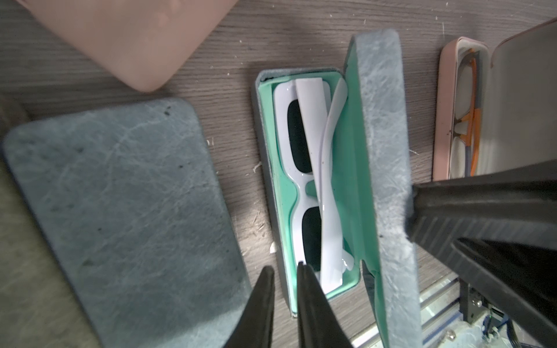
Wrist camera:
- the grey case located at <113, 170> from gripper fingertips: 3.3 in
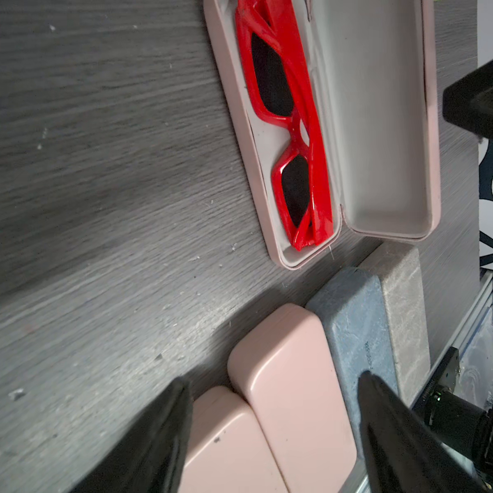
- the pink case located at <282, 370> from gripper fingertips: 3.2 in
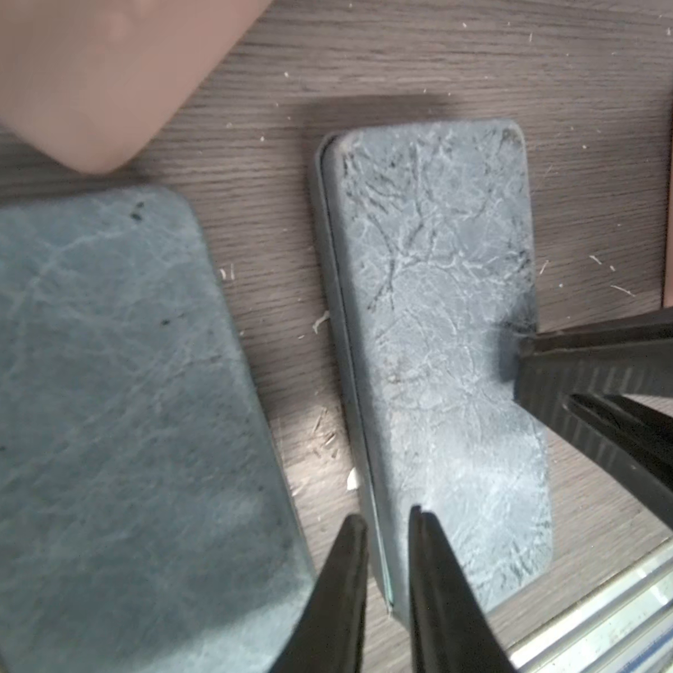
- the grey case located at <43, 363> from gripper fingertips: 3.3 in
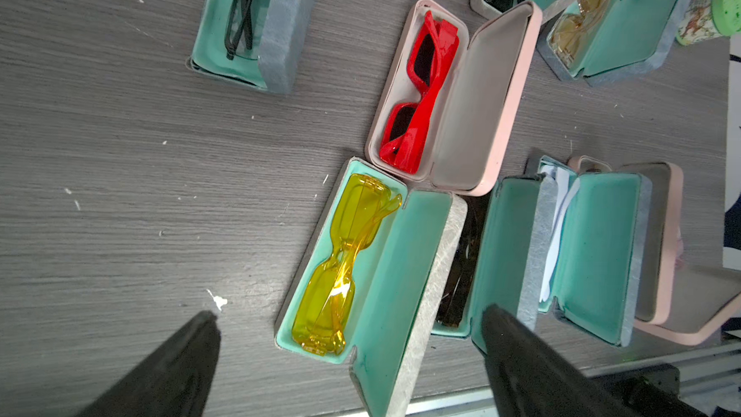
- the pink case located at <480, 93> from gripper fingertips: 8.7 in
